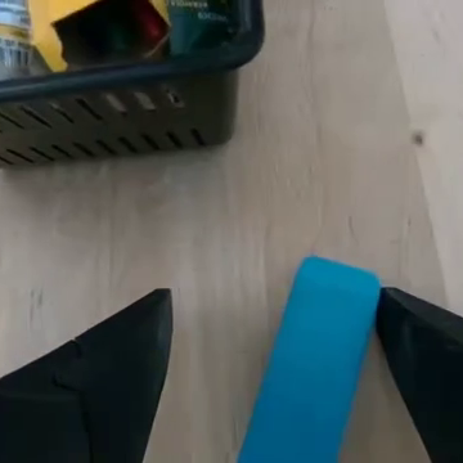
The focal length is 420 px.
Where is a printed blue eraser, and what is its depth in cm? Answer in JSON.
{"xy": [302, 407], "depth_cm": 9.0}
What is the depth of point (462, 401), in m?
0.073
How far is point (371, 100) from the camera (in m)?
0.114
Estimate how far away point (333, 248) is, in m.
0.105
